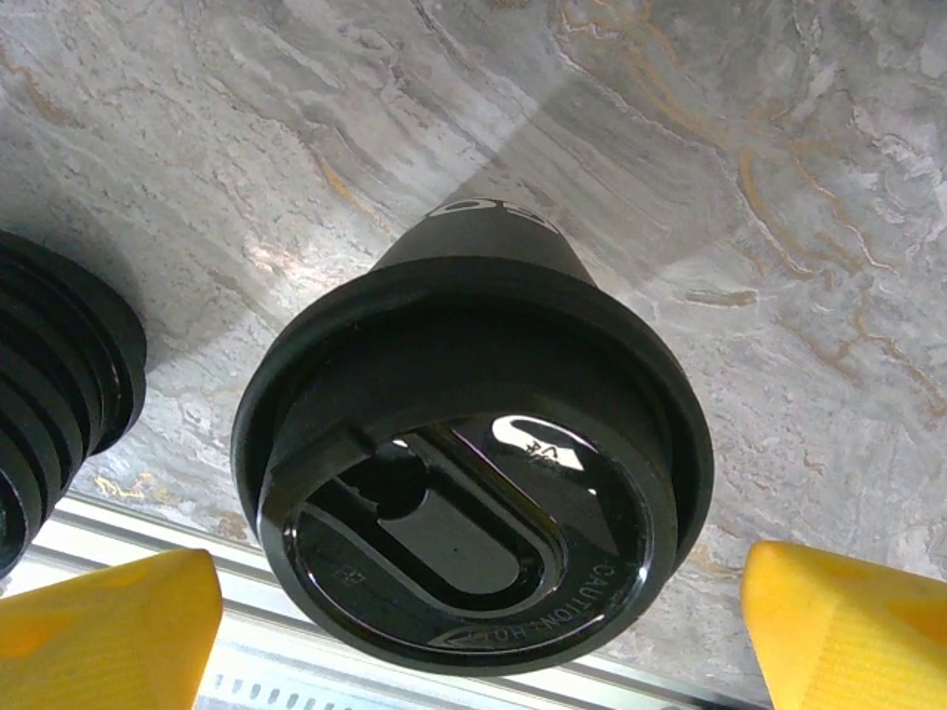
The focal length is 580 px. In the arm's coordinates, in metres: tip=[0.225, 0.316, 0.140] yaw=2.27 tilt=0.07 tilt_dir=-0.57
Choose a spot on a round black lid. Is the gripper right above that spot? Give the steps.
Round black lid: pixel (471, 490)
Spot straight below the gripper: (483, 556)
Error right in the picture ≈ -0.002 m
Error up in the picture ≈ 0.015 m
Picture right, in the arm's axes = (cos(yaw), sin(yaw)) = (cos(2.27), sin(2.27)) = (-0.644, 0.765)
Picture up, in the arm's axes = (-sin(yaw), cos(yaw)) = (-0.765, -0.644)
Move = error right × picture right + error up × picture up = -0.002 × (-0.644, 0.765) + 0.015 × (-0.765, -0.644) = (-0.010, -0.011) m
Target = tip + move = (0.225, 0.316) + (-0.010, -0.011) = (0.215, 0.305) m
Length of the move = √((-0.010)² + (-0.011)²) = 0.015 m
Lined up (within 0.02 m)? 0.015 < 0.02, so yes
